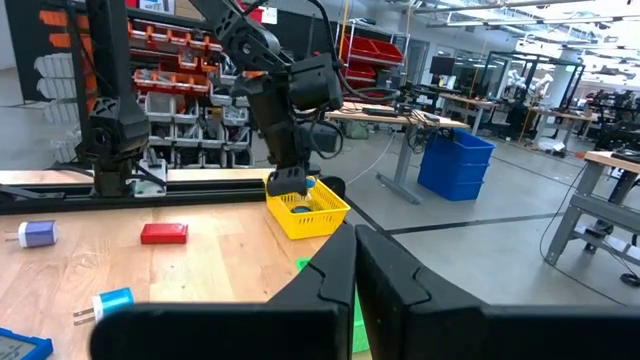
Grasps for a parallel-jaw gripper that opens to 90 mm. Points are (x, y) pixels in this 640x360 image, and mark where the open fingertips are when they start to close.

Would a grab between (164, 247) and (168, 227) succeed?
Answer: Yes

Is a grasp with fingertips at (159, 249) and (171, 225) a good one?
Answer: Yes

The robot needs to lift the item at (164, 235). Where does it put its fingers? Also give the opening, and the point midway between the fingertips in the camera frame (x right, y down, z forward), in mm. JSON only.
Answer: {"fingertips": [[134, 238], [194, 235]], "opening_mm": 82, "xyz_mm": [-234, 82, 486]}

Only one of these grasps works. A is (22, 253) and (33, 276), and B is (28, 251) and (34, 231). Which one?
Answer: B

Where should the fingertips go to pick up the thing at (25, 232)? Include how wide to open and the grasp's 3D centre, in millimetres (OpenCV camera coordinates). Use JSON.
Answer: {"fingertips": [[16, 240], [64, 233]], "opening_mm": 49, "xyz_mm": [-382, 75, 438]}

